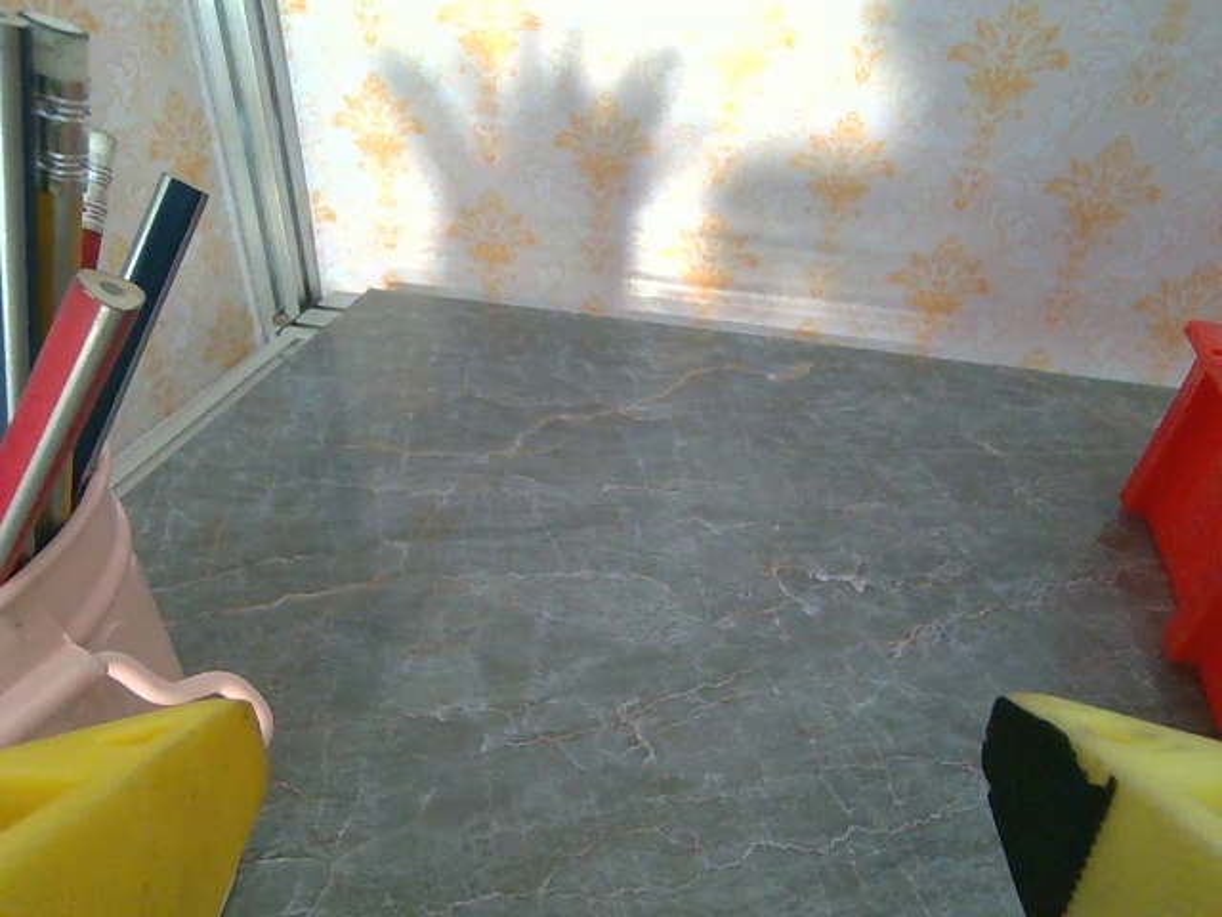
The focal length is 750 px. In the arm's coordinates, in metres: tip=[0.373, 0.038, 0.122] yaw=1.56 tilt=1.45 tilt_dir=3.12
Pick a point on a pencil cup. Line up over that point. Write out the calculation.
Pencil cup: pixel (58, 633)
Going straight down, the gripper lands: below the image
Gap right in the image ≈ -0.087 m
Gap up in the image ≈ 0.024 m
Image right, in the arm's axes = (cos(yaw), sin(yaw)) = (cos(1.56), sin(1.56)) = (0.011, 1.000)
Image up, in the arm's axes = (-sin(yaw), cos(yaw)) = (-1.000, 0.011)
Move = gap right * image right + gap up * image up = -0.087 * (0.011, 1.000) + 0.024 * (-1.000, 0.011) = (-0.025, -0.087) m
New position = tip + move = (0.373, 0.038) + (-0.025, -0.087) = (0.348, -0.049) m
Distance to move = sqrt((-0.025)^2 + (-0.087)^2) = 0.091 m
Lined up before moving (within 0.02 m)? 0.091 >= 0.02, so no
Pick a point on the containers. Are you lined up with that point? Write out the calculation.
Containers: pixel (1188, 497)
Going straight down, the gripper lands: below the image
Gap right in the image ≈ 0.231 m
Gap up in the image ≈ 0.180 m
Image right, in the arm's axes = (cos(yaw), sin(yaw)) = (cos(1.56), sin(1.56)) = (0.011, 1.000)
Image up, in the arm's axes = (-sin(yaw), cos(yaw)) = (-1.000, 0.011)
Move = gap right * image right + gap up * image up = 0.231 * (0.011, 1.000) + 0.180 * (-1.000, 0.011) = (-0.177, 0.233) m
New position = tip + move = (0.373, 0.038) + (-0.177, 0.233) = (0.196, 0.271) m
Distance to move = sqrt((-0.177)^2 + 0.233^2) = 0.293 m
Lined up (within 0.02 m)? 0.293 >= 0.02, so no
